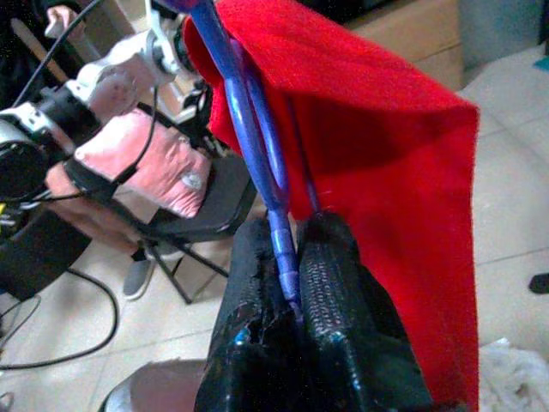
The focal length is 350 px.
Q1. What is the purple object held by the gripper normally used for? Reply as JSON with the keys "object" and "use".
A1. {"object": "hanger", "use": "hanging up clothes"}

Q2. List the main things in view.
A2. Red cloth, purple hanger, black gripper fingers, robot arm, pink cushion, black chair, cables, white cloth, person's leg and shoe

Q3. Is the point at (147, 57) more in the foreground than the red shirt at pixel (386, 172)? Write 1 for yes and 0 for no.
A3. 0

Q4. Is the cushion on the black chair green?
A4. No, the cushion on the chair is pink.

